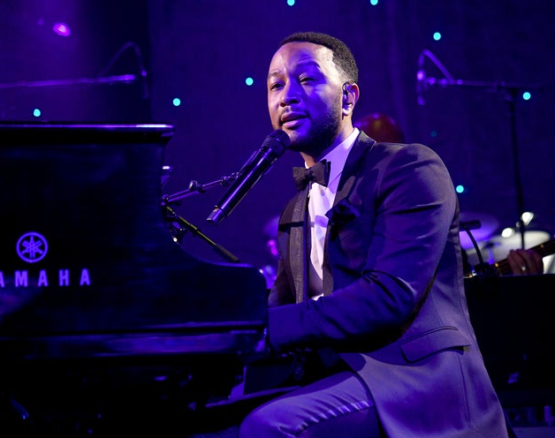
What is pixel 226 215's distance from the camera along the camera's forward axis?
14.3ft

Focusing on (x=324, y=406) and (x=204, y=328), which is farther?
(x=324, y=406)

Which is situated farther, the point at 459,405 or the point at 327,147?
the point at 327,147

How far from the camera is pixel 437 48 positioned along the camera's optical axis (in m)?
12.9

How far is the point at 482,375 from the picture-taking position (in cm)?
466

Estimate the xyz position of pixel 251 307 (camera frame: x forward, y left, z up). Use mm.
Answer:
(3641, 65, -222)

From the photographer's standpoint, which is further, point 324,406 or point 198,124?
point 198,124

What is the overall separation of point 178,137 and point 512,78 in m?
3.01

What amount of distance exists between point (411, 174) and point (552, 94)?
8496 mm

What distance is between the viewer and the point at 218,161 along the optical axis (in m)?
12.5

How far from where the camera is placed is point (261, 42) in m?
12.6

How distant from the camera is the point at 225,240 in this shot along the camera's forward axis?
12.5 meters

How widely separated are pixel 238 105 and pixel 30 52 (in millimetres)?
2104

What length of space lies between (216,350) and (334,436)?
77 cm

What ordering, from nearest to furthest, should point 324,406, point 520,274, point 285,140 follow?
point 324,406 → point 285,140 → point 520,274

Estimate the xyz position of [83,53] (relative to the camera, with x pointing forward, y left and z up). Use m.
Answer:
(11.69, 1.55, 1.33)

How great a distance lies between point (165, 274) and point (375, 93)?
921 centimetres

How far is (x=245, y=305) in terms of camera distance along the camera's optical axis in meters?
3.63

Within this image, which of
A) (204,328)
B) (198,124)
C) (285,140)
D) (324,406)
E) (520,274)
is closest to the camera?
(204,328)

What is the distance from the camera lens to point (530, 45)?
13.0m

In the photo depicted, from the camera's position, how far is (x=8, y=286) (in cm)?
349

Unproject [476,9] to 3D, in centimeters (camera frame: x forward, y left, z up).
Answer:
(1305, -178, 188)

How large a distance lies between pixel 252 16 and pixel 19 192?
9306 millimetres
